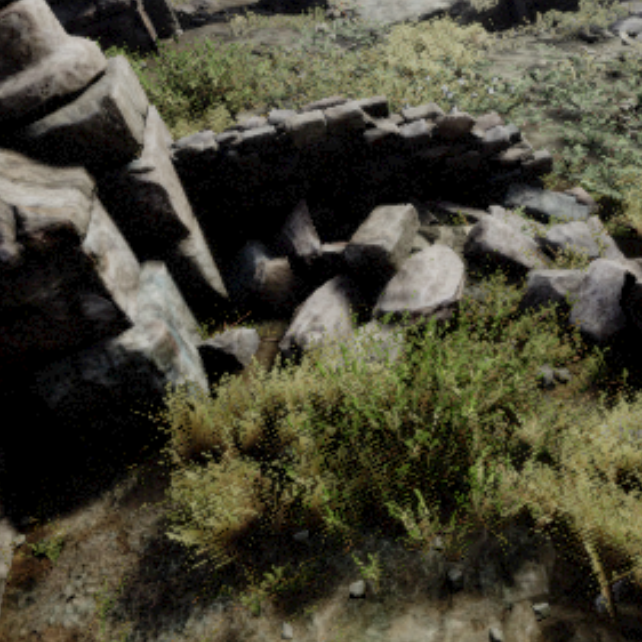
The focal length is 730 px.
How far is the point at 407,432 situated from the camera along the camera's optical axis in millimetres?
2956

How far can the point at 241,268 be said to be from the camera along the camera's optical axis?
4081mm

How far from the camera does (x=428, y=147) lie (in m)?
4.18

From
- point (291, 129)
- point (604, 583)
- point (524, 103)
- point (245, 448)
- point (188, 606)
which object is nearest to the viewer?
point (604, 583)

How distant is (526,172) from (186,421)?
2.51 meters

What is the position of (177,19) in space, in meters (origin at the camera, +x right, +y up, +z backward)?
(-1.65, 3.57, -8.50)

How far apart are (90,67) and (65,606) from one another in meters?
2.27

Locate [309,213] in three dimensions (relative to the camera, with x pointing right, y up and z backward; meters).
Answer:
(-0.04, 0.61, -4.05)

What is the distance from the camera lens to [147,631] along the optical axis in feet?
8.98

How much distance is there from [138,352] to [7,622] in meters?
0.98

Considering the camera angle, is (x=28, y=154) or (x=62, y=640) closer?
(x=62, y=640)

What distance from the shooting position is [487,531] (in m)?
2.71

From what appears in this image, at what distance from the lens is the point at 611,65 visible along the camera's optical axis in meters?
6.21

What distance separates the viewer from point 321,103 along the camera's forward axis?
4.09 m

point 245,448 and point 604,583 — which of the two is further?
point 245,448

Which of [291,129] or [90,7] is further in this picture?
[90,7]

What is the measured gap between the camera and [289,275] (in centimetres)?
396

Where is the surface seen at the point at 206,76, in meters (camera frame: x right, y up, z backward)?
(-0.98, 2.19, -6.44)

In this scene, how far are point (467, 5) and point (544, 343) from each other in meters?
6.90

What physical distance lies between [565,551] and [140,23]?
279 inches

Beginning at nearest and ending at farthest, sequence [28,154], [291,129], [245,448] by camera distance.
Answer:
[245,448]
[28,154]
[291,129]

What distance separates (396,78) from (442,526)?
4484 mm

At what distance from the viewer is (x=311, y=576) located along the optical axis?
271 cm
